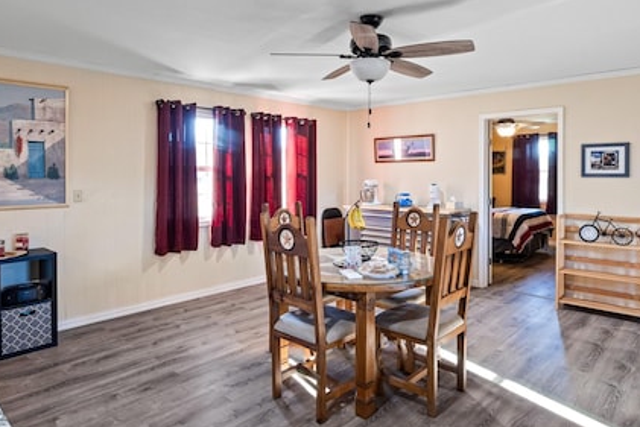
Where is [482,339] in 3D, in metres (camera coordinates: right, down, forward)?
(1.35, 1.03, 3.63)

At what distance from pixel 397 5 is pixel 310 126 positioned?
3293 mm

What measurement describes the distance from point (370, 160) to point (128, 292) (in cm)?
360

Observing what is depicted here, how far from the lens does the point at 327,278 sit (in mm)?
2592

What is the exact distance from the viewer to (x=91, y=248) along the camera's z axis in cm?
410

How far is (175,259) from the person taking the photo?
15.4 feet

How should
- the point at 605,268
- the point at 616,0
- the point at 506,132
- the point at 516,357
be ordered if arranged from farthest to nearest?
the point at 506,132
the point at 605,268
the point at 516,357
the point at 616,0

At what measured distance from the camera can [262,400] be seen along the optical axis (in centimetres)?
274

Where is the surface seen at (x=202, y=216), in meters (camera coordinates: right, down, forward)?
(-1.30, 0.02, 4.89)

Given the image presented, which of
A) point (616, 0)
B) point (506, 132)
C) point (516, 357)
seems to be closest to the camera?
point (616, 0)

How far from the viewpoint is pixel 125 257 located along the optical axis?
4324mm

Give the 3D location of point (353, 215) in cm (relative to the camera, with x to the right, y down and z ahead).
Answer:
(25, 0, 316)

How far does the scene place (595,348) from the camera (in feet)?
11.3

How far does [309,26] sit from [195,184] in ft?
7.64

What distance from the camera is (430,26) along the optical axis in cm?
288

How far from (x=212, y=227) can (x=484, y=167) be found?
10.7 ft

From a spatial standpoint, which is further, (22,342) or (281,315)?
(22,342)

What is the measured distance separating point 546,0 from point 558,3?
0.11 meters

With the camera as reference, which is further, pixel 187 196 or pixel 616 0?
pixel 187 196

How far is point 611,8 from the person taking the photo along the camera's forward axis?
8.39 ft

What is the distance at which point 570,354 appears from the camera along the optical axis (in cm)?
332

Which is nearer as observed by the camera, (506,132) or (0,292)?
(0,292)

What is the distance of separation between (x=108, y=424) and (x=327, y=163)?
4375 mm
